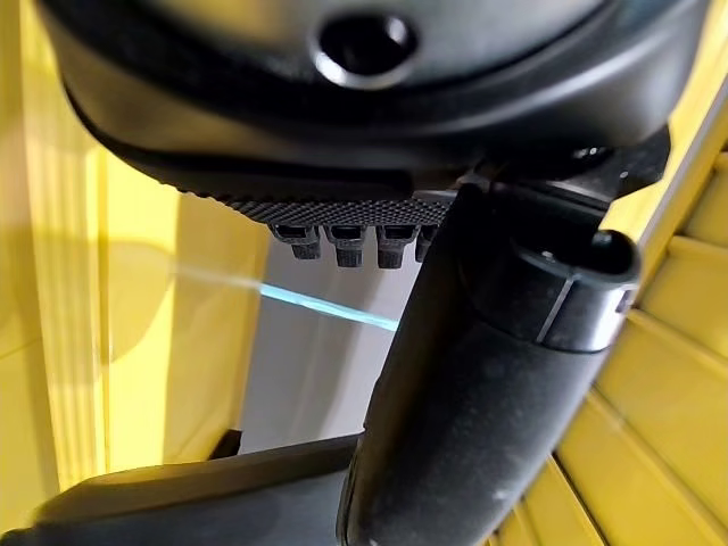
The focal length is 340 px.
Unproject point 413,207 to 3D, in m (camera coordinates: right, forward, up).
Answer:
(0.009, 0.094, 0.022)

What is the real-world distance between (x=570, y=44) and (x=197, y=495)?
0.190 metres

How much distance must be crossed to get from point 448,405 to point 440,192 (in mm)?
48

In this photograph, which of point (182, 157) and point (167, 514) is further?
point (167, 514)

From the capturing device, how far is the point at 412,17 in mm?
42

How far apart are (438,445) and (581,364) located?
0.035m

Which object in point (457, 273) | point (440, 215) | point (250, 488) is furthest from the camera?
point (250, 488)

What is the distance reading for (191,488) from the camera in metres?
0.151

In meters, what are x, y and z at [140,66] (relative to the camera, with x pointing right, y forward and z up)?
(-0.033, 0.048, 0.031)

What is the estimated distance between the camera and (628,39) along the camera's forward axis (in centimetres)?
4.4

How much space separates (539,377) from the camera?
6.7cm

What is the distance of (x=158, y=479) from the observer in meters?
0.153

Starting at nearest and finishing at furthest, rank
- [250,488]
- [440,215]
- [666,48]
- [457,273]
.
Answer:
[666,48], [457,273], [440,215], [250,488]

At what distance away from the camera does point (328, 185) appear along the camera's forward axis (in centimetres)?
6.8

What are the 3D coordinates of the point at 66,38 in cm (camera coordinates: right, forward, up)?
(-4.3, 4.6, 3.4)

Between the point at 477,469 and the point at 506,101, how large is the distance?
0.075m

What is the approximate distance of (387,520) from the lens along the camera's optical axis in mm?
84

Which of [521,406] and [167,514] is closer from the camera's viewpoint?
[521,406]

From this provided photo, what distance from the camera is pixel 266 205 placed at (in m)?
0.087

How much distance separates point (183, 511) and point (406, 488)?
11.5 centimetres

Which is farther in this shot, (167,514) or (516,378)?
(167,514)

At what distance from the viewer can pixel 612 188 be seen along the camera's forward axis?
0.056 metres

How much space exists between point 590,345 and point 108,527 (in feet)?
0.597
